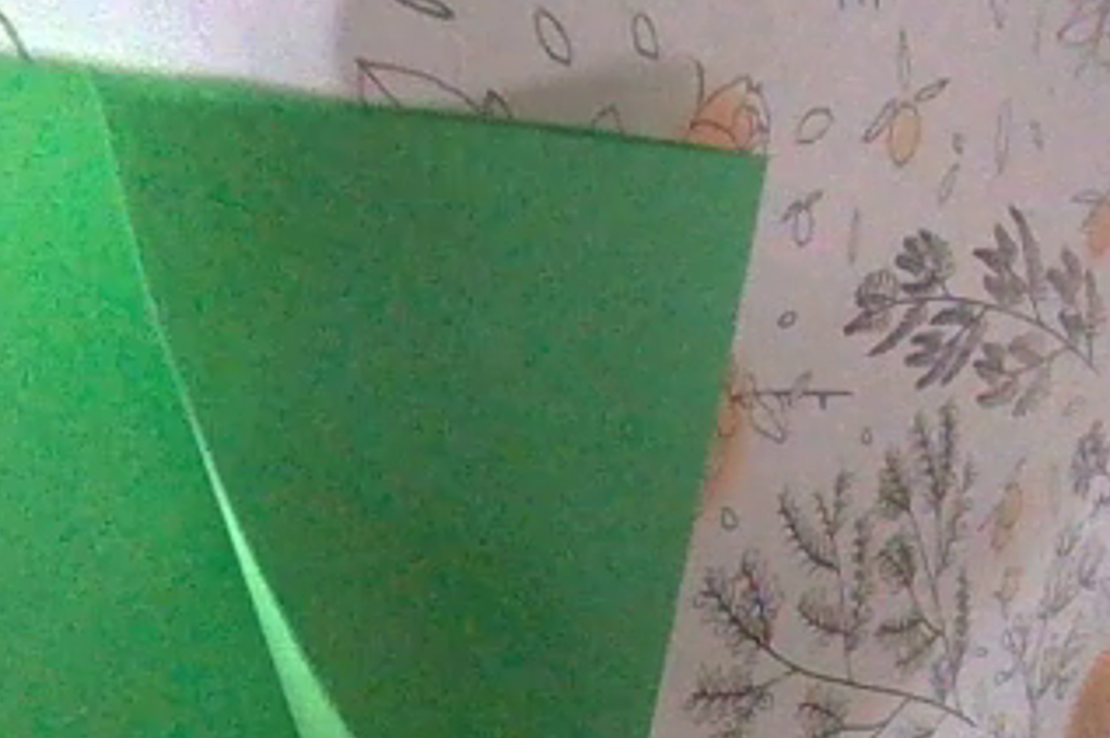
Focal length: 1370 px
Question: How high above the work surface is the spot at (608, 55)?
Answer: 0.0 centimeters.

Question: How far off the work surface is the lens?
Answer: 10.5 centimeters.

